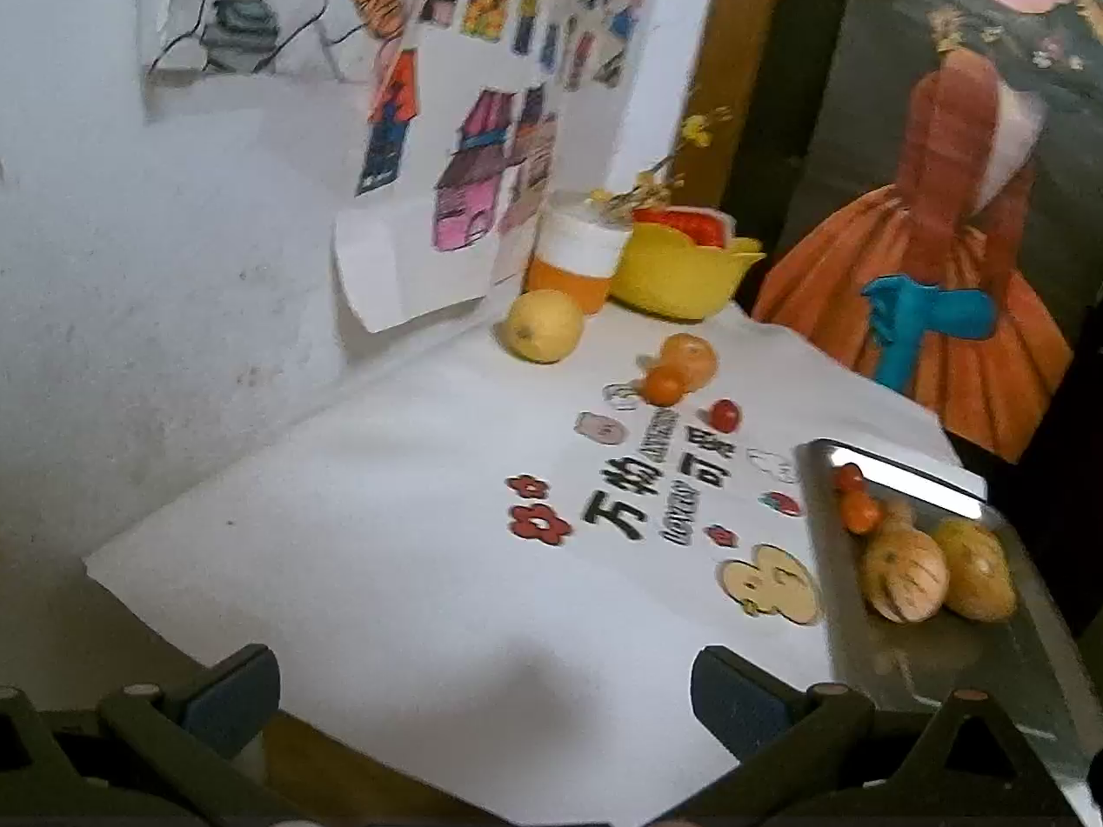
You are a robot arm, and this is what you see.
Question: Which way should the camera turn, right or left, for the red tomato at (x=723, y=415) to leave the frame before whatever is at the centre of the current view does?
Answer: left

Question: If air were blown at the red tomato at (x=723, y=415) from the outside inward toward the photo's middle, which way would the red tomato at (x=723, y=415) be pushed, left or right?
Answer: left

